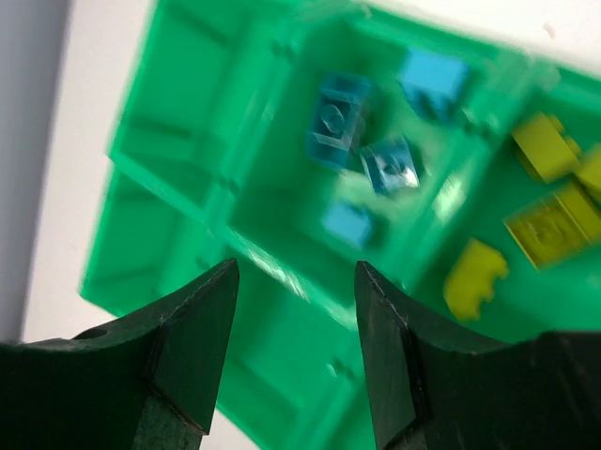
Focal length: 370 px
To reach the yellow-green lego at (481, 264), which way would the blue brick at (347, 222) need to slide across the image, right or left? right
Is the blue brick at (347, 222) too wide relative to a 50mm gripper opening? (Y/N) N
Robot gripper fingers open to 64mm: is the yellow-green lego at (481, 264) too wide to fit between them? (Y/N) N
